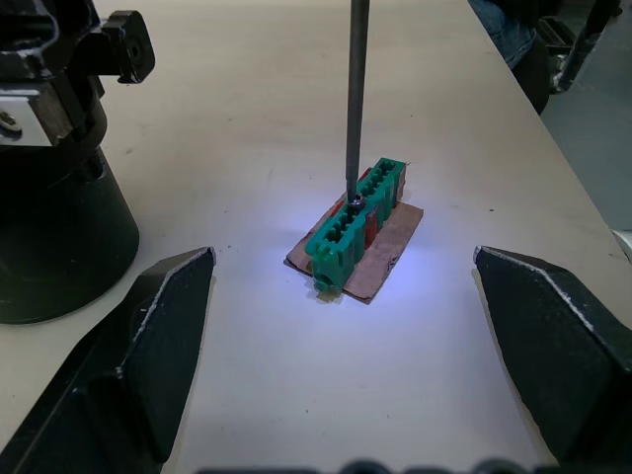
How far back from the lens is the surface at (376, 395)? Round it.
Roughly 9cm
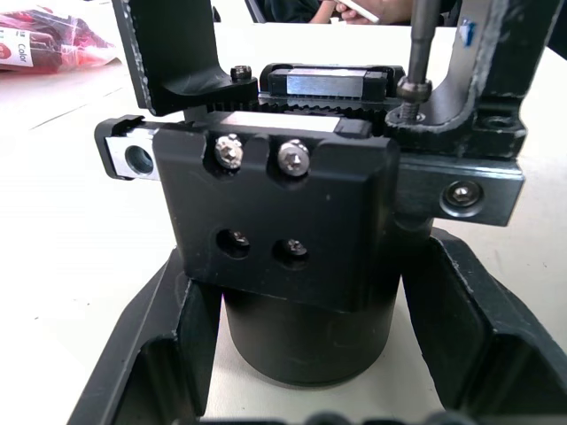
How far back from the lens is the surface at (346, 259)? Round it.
Roughly 5cm
